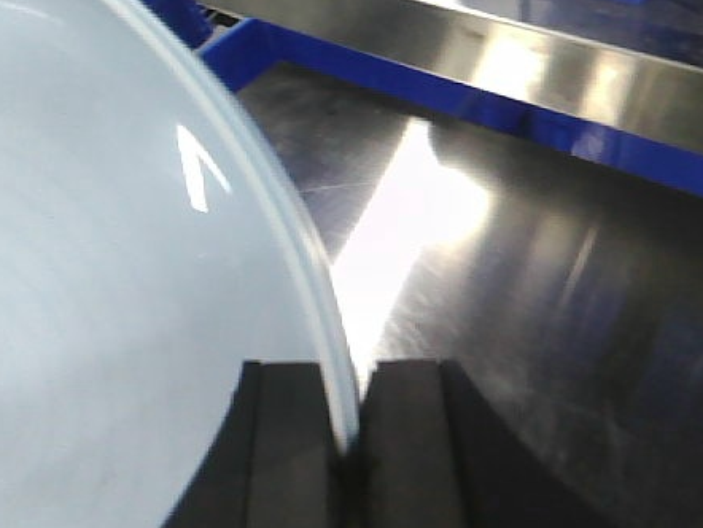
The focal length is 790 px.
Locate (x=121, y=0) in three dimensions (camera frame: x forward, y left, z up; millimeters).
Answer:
(117, 35, 40)

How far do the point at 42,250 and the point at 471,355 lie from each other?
0.352m

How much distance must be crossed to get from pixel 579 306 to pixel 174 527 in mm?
455

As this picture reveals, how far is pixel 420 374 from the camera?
0.355 feet

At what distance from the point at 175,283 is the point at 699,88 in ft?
1.317

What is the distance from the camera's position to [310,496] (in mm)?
86

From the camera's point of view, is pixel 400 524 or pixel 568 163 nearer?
pixel 400 524

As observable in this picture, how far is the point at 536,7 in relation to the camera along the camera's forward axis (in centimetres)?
50.6

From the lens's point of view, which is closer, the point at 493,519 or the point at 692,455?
the point at 493,519

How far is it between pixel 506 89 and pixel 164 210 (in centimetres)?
43.8

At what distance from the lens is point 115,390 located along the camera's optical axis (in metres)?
0.158

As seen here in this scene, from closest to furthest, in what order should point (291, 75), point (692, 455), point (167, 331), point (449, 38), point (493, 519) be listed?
point (493, 519)
point (167, 331)
point (692, 455)
point (449, 38)
point (291, 75)

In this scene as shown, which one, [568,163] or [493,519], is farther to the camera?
[568,163]

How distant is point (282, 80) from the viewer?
0.738 m

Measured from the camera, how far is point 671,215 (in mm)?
557

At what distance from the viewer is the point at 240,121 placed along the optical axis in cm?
11.2

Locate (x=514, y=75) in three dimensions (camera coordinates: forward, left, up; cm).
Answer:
(53.9, -11.3, 13.1)

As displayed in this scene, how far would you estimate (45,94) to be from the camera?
14.1 cm

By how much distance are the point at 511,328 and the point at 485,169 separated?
0.168m

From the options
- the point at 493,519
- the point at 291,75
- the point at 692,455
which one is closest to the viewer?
the point at 493,519

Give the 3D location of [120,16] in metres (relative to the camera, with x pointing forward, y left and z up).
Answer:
(0.118, 0.035, 0.038)

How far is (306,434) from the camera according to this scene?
0.315ft

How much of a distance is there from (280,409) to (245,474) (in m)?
0.013
